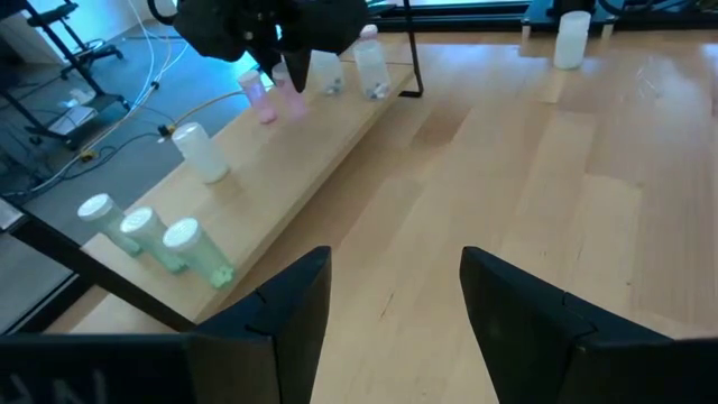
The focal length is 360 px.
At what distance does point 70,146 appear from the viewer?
279.2cm

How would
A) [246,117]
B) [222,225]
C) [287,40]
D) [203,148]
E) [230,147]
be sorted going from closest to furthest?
[287,40]
[222,225]
[203,148]
[230,147]
[246,117]

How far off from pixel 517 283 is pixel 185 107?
3.16 m

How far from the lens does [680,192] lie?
0.31m

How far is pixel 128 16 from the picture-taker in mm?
4031

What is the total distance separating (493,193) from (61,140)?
3.51 m

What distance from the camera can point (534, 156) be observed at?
378mm

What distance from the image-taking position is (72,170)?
2525 millimetres

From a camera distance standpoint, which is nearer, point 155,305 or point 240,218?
point 155,305

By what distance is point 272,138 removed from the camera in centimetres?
43.8

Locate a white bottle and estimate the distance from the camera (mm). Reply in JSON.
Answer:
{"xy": [202, 152], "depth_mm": 382}

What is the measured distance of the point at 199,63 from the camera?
3402mm

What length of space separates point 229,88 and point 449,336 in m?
3.02

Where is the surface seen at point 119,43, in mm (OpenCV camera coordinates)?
(-2859, -1908, 4223)

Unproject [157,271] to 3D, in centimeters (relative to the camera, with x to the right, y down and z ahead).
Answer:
(-18.6, 6.0, 32.7)

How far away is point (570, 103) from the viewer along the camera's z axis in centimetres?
42.3

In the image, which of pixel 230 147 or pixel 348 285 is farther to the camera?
pixel 230 147

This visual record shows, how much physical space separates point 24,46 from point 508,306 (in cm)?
505.2
